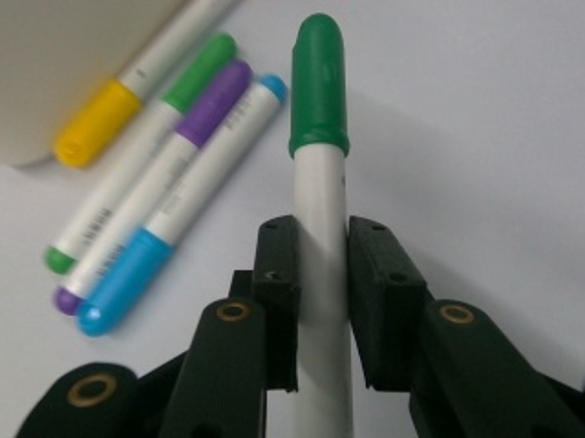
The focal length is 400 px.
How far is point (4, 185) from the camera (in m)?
0.207
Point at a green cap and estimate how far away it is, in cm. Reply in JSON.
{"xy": [317, 52], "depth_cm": 12.3}
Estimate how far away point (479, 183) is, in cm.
16.0
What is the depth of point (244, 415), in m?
0.048
